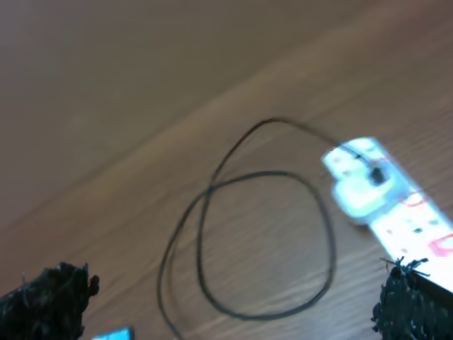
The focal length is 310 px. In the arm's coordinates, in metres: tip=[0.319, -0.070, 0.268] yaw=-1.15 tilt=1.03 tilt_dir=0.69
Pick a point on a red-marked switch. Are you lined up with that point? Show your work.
Red-marked switch: pixel (444, 245)
Going straight down, the gripper lands at: (348, 331)
Gap right in the picture: about 0.104 m
Gap up in the picture: about 0.070 m
Picture right, in the arm's axes = (cos(yaw), sin(yaw)) = (cos(-1.15), sin(-1.15)) = (0.408, -0.913)
Picture up, in the arm's axes = (-sin(yaw), cos(yaw)) = (0.913, 0.408)
Move = gap right * picture right + gap up * picture up = 0.104 * (0.408, -0.913) + 0.070 * (0.913, 0.408) = (0.106, -0.066) m
Goal = tip + move = (0.319, -0.070) + (0.106, -0.066) = (0.425, -0.136) m
Length of the move = sqrt(0.106^2 + (-0.066)^2) = 0.125 m
Lined up (within 0.02 m)? 0.125 >= 0.02, so no
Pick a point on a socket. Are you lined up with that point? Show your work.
Socket: pixel (421, 227)
Going straight down, the gripper lands at: (348, 331)
Gap right in the picture: about 0.088 m
Gap up in the picture: about 0.090 m
Picture right, in the arm's axes = (cos(yaw), sin(yaw)) = (cos(-1.15), sin(-1.15)) = (0.408, -0.913)
Picture up, in the arm's axes = (-sin(yaw), cos(yaw)) = (0.913, 0.408)
Move = gap right * picture right + gap up * picture up = 0.088 * (0.408, -0.913) + 0.090 * (0.913, 0.408) = (0.118, -0.044) m
Goal = tip + move = (0.319, -0.070) + (0.118, -0.044) = (0.437, -0.114) m
Length of the move = sqrt(0.118^2 + (-0.044)^2) = 0.126 m
Lined up (within 0.02 m)? 0.126 >= 0.02, so no
